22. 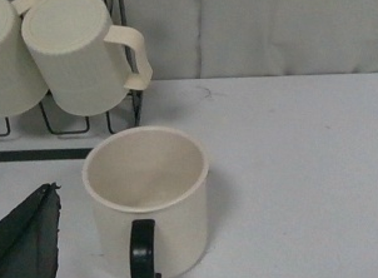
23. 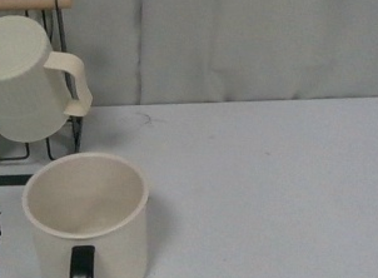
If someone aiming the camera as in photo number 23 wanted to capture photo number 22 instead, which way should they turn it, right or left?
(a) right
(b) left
(b)
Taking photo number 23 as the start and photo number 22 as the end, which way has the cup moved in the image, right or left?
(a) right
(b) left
(a)
